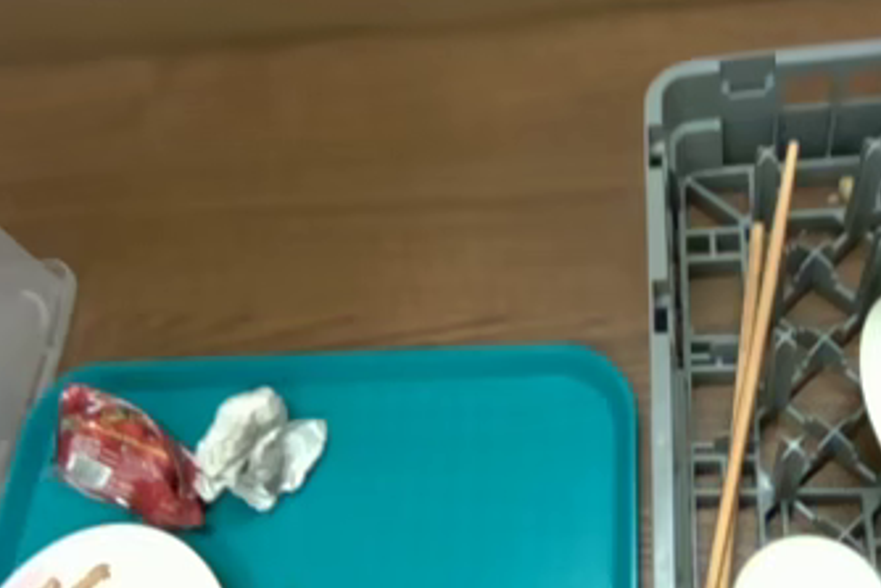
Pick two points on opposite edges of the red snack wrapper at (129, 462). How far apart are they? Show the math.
Actual size: about 5.5 cm
Edge pixels: (112, 500), (149, 421)
Size in the image = sqrt((149 - 112)^2 + (500 - 421)^2) = 87 px
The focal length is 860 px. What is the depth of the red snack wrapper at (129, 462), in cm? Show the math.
Depth = focal length * actual size / size in the image = 860 * 5.5 / 87 = 54.4 cm
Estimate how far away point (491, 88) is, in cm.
62.8
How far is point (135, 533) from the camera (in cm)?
51.2
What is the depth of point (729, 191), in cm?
53.1
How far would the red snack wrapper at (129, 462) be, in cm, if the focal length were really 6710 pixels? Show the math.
Depth = focal length * actual size / size in the image = 6710 * 5.5 / 87 = 424.2 cm
